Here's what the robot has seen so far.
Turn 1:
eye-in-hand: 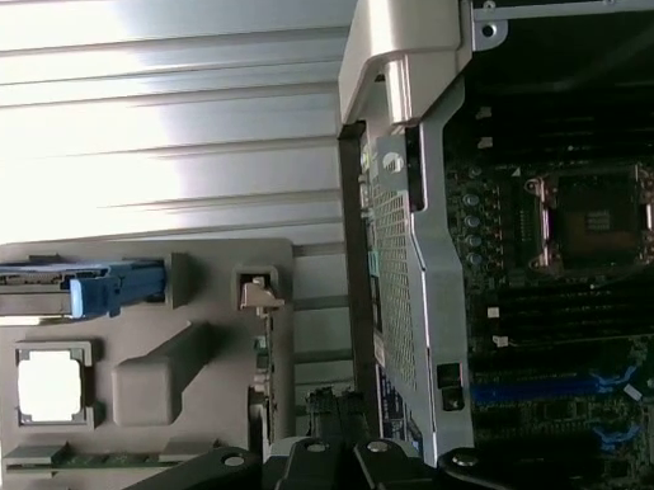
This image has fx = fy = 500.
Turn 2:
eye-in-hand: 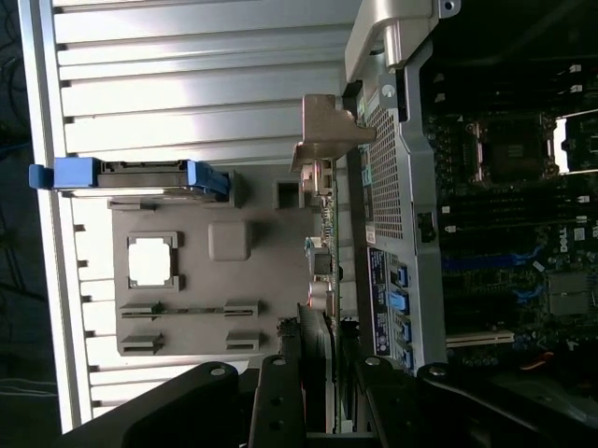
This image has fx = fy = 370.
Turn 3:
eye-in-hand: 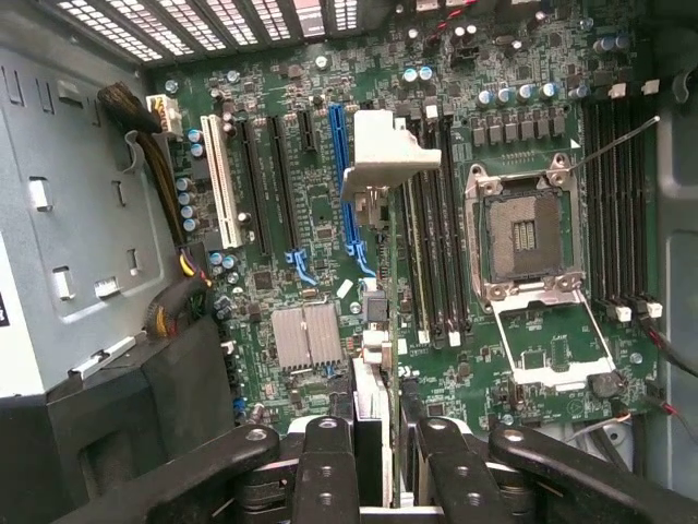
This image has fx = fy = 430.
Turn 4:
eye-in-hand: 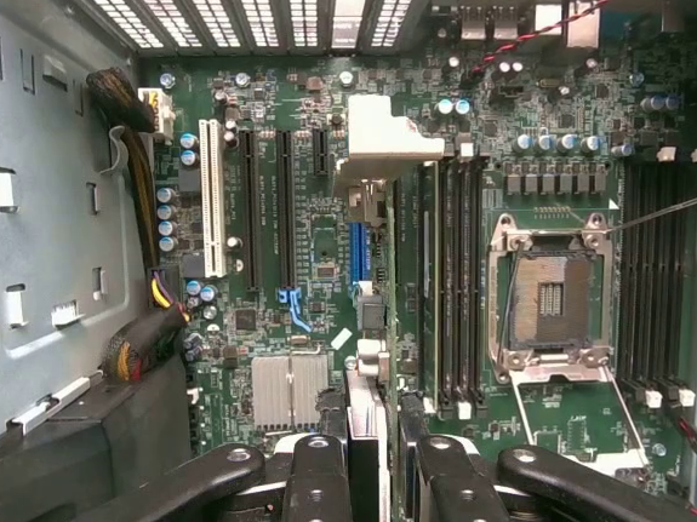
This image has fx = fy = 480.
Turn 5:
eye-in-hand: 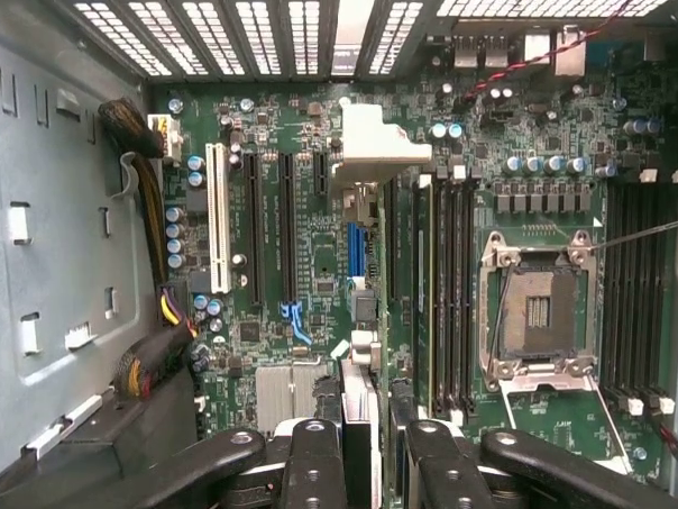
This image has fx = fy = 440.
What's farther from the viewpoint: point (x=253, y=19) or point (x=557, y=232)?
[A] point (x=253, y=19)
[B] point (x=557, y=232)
[B] point (x=557, y=232)
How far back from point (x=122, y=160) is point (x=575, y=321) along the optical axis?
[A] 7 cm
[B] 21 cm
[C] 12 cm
[A] 7 cm
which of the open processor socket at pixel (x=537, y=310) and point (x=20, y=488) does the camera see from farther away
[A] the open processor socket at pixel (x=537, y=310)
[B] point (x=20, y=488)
[A] the open processor socket at pixel (x=537, y=310)
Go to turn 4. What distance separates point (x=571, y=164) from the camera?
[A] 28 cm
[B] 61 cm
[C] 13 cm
[A] 28 cm
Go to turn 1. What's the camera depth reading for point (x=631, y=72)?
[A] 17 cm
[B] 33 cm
[B] 33 cm
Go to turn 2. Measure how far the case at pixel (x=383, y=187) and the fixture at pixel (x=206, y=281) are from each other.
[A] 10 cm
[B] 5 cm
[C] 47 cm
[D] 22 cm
[D] 22 cm
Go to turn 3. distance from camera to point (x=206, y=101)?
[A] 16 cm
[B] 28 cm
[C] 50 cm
[B] 28 cm
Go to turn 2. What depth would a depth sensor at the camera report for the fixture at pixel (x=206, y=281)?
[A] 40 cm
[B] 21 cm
[A] 40 cm
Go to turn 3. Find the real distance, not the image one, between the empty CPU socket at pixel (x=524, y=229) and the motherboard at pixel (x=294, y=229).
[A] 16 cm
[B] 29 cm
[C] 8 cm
[A] 16 cm
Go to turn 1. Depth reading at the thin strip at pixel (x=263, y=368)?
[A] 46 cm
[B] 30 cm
[B] 30 cm
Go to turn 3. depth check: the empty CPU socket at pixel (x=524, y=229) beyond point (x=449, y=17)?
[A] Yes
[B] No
[A] Yes
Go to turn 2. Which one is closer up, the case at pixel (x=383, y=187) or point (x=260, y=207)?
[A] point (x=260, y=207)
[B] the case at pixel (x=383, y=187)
[B] the case at pixel (x=383, y=187)
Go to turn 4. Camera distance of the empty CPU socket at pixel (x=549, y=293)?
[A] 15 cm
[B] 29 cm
[B] 29 cm
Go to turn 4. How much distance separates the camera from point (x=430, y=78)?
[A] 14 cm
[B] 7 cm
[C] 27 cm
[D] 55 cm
[C] 27 cm
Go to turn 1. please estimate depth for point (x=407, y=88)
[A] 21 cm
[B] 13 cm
[A] 21 cm
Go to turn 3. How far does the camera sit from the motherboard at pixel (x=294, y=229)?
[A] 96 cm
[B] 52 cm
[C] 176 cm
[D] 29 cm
[D] 29 cm
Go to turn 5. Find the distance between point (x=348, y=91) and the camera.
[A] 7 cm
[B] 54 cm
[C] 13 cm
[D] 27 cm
[D] 27 cm
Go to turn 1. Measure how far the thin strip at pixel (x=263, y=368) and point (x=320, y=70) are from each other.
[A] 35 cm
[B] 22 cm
[B] 22 cm
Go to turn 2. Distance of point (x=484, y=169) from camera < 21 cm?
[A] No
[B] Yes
[A] No
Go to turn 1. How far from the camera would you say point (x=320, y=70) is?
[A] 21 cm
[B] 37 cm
[B] 37 cm
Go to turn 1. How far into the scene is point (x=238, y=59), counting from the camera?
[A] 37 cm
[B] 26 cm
[A] 37 cm
